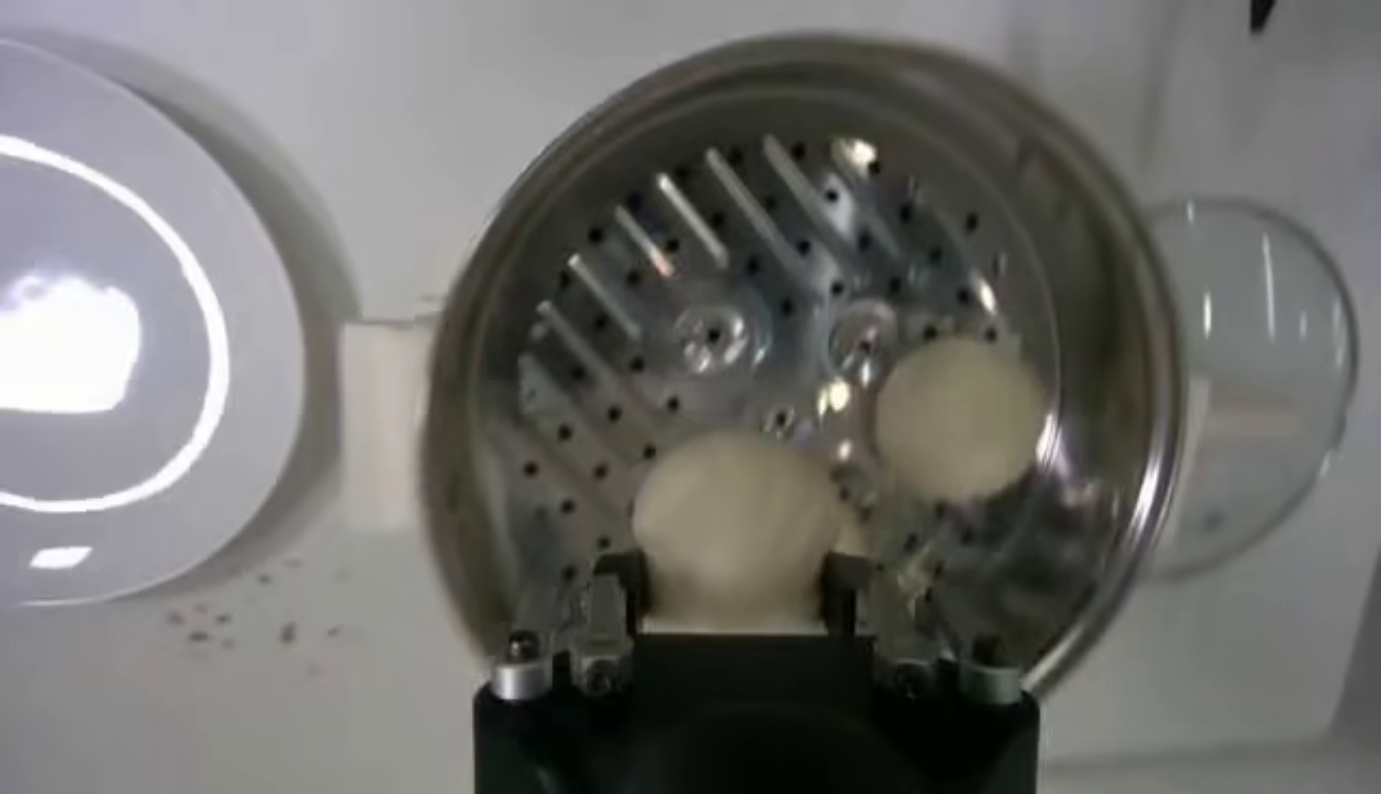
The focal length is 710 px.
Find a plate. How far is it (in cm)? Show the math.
Position in the image: (108, 357)
Edge pixels: (152, 108), (152, 585)
Apparent span = 585 - 108 = 477 px
True span ~ 28.6 cm
Distance = focal length * true span / apparent span = 710 * 28.6 / 477 = 42.6 cm
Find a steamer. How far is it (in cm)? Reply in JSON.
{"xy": [799, 346], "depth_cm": 32.8}
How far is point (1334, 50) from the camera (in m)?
0.486
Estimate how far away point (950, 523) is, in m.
0.360
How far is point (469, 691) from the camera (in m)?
0.502
